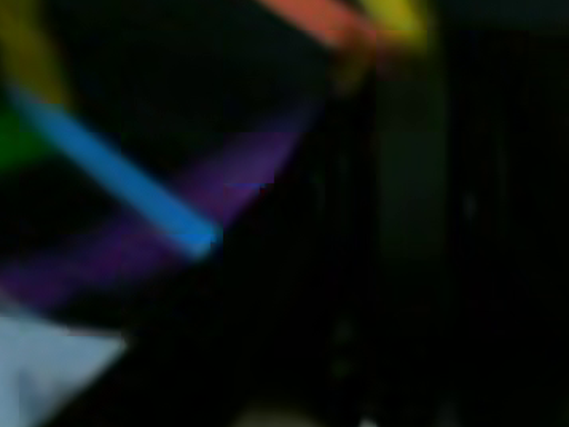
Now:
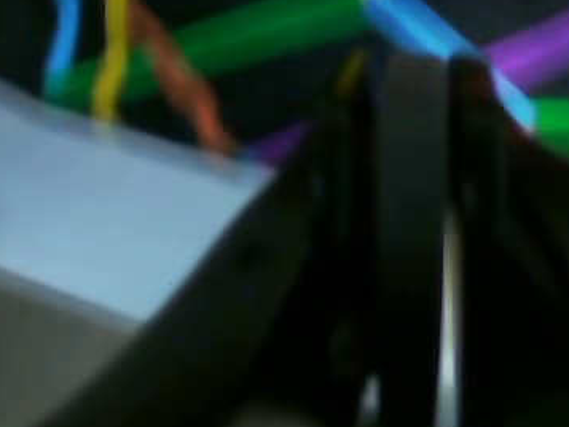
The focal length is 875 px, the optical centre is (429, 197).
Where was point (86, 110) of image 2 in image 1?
out of view
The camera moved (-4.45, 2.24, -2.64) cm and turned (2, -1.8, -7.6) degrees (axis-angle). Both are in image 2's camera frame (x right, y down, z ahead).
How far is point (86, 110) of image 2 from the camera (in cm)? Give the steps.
Same point in image 1: out of view, so can't triangulate
Depth by eye ≈ 21.1 cm
